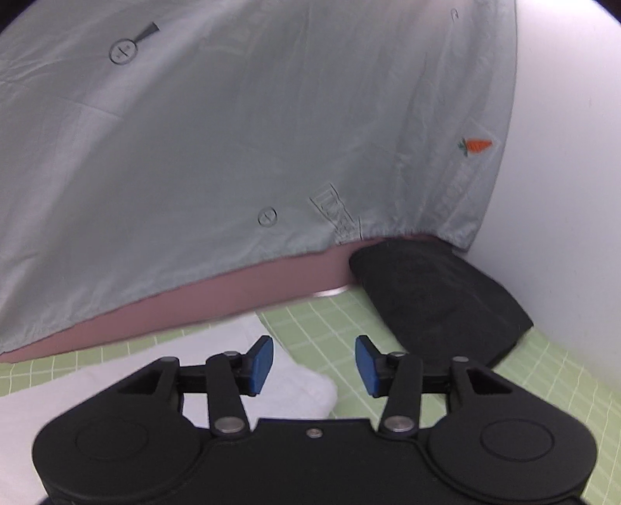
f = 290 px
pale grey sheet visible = yes
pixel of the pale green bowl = no pale green bowl in view
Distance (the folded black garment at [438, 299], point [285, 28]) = 402 mm
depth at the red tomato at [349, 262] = not visible
